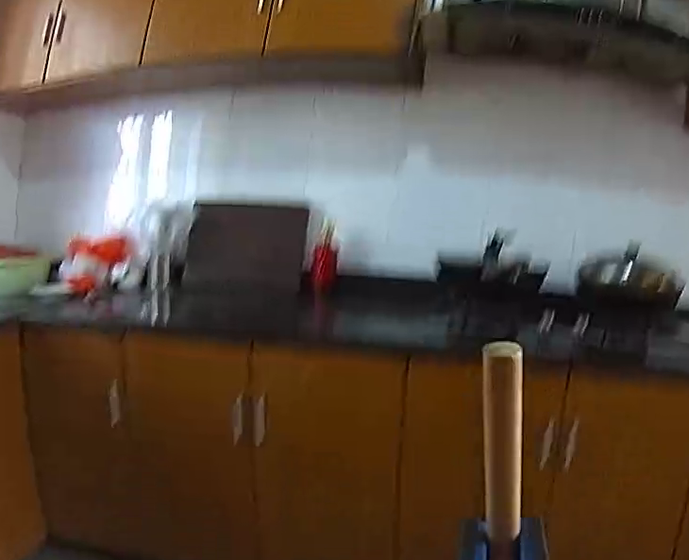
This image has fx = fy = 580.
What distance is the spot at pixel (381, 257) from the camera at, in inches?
73.3 in
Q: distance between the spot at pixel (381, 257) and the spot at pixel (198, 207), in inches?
25.2 in
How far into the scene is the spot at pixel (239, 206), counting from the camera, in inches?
74.2 in
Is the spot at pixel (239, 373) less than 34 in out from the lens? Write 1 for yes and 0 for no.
0
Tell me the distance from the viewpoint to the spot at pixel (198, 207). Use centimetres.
190.9 cm
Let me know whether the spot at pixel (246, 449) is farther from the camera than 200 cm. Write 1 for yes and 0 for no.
0
